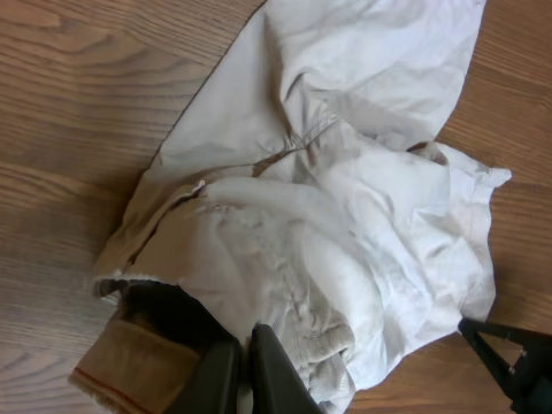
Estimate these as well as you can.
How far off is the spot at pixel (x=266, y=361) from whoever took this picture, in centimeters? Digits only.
7.0

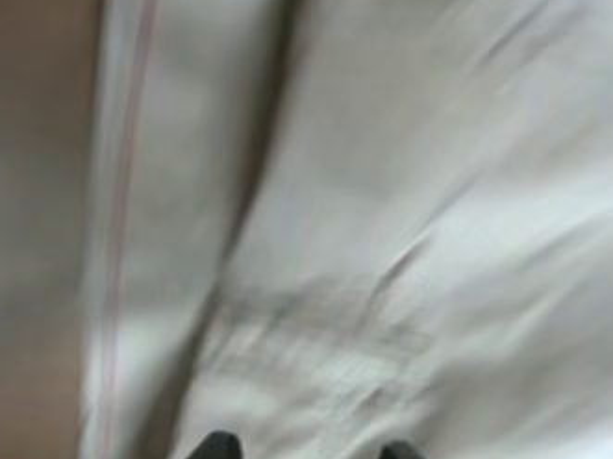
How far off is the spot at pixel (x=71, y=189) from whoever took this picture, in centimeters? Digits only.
14.1

